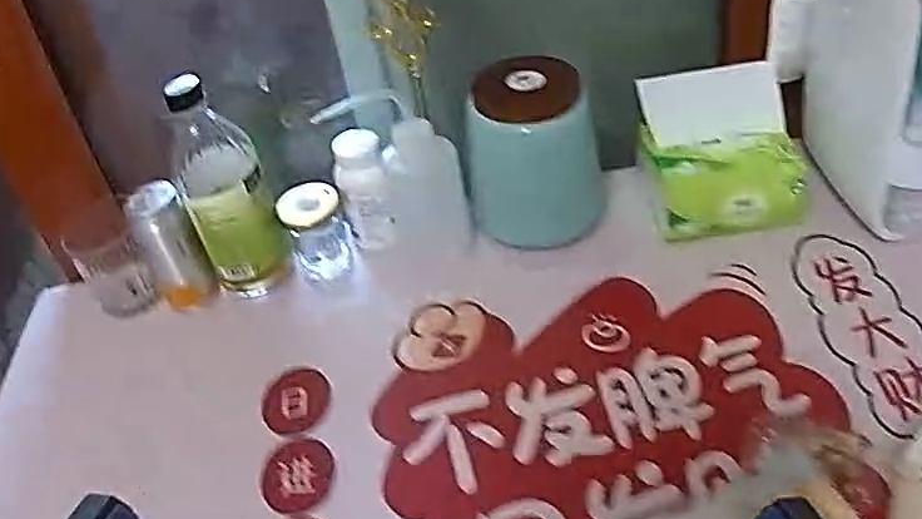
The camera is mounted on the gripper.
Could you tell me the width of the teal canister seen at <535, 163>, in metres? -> 0.103
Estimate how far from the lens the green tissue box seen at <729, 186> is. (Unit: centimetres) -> 58.3
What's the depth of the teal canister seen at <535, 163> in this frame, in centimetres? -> 58.2
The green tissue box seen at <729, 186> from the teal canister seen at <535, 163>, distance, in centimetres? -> 16.0
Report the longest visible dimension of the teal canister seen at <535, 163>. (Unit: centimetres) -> 15.6
